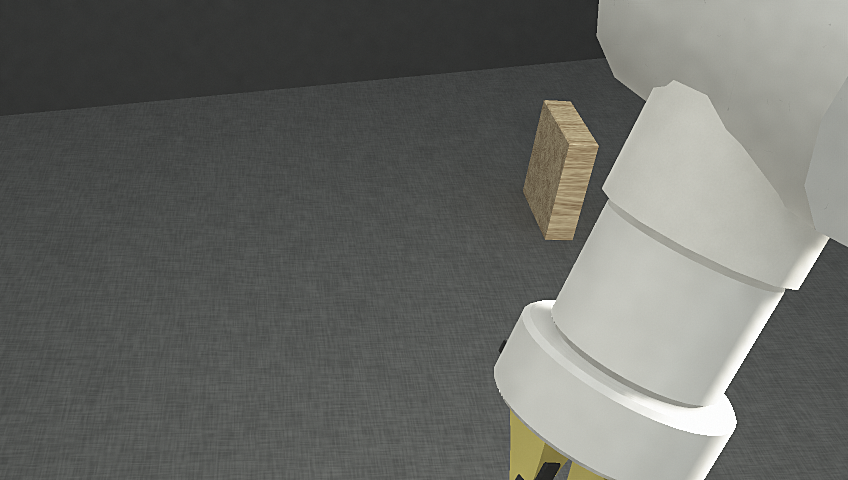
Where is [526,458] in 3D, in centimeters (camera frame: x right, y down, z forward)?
(3.8, 8.0, 32.8)

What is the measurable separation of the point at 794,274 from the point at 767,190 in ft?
0.105

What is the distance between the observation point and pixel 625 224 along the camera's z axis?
0.905ft

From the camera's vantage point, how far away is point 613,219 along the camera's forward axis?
0.282 metres

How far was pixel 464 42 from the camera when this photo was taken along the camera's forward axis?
374.4cm

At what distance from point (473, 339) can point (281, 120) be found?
50.80 inches

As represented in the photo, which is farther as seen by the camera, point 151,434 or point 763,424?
point 763,424

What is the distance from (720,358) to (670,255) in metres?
0.038

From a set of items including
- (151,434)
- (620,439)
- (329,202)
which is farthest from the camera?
(329,202)

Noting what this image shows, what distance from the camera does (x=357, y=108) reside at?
3.403 meters

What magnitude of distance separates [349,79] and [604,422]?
339.8 centimetres

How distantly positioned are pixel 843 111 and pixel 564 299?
0.108 metres

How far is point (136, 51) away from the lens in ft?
10.155

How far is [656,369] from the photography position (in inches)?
10.70

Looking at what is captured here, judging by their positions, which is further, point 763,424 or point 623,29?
point 763,424

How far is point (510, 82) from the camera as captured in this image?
3.801 meters

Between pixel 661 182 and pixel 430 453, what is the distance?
1.833 m

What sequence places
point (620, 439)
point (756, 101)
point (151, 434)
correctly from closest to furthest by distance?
point (756, 101) → point (620, 439) → point (151, 434)

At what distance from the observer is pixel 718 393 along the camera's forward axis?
0.284 metres

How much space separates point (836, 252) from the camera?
9.853 ft

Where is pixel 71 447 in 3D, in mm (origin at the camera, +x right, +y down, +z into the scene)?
(-754, 444, 1903)

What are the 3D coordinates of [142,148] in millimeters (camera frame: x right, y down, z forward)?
(-933, -303, 2949)

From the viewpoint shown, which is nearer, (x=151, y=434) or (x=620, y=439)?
(x=620, y=439)
